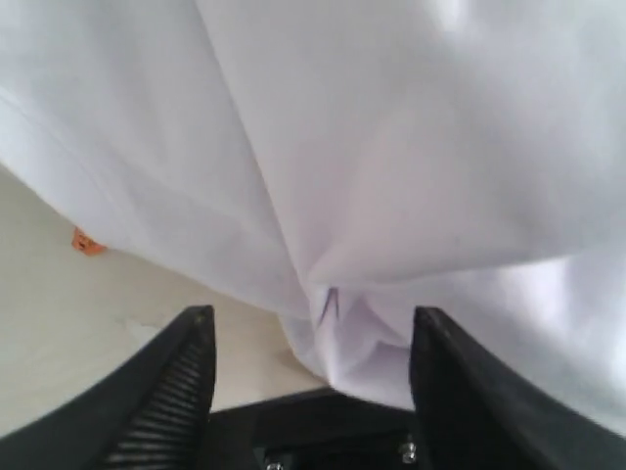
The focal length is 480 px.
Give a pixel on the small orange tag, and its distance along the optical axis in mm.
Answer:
(87, 243), 246 mm

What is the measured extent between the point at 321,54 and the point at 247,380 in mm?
185

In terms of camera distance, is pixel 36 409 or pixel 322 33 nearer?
pixel 322 33

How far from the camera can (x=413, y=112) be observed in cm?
19.8

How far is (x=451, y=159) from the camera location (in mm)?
204

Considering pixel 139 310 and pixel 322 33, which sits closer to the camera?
pixel 322 33

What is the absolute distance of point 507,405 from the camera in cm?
7.5

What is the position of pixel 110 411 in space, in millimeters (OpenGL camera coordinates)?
(-30, -29, -72)

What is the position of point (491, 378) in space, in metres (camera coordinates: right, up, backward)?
(0.031, -0.029, -0.084)

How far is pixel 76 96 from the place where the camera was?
0.693 feet

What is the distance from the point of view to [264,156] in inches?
8.52

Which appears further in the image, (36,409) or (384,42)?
(36,409)

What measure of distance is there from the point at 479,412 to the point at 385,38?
147mm

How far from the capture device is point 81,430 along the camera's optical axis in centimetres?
6.7

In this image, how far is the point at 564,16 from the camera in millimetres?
178

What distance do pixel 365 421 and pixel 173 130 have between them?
0.17 metres

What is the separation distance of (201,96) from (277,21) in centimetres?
4.5

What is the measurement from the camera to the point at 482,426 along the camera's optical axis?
0.252 feet
